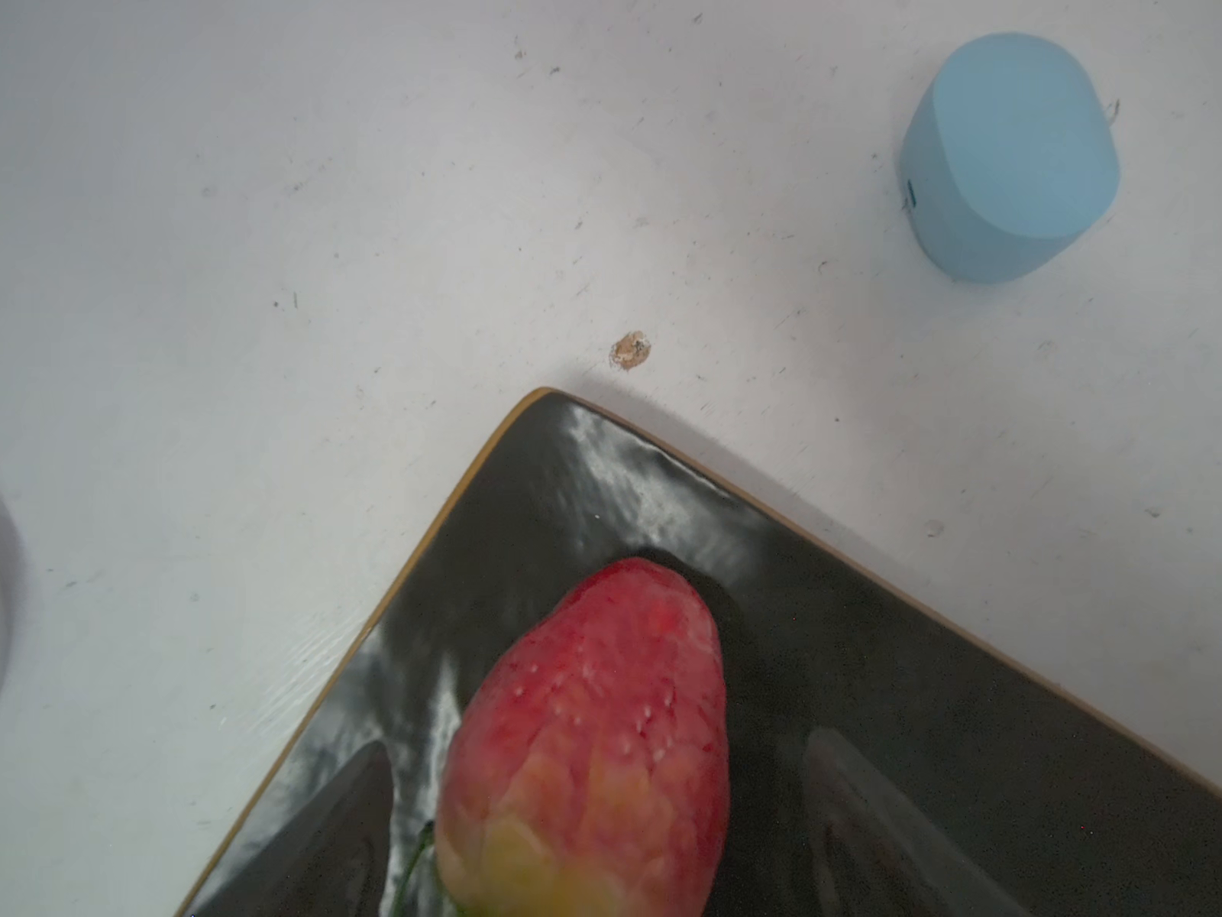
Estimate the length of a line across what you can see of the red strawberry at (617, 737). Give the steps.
Physical size: about 5.3 cm
Edge pixels: (454, 737), (725, 737)
Size in the image = 725 - 454 = 271 px
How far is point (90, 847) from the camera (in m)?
0.140
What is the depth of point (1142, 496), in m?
0.135
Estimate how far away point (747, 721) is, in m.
0.118
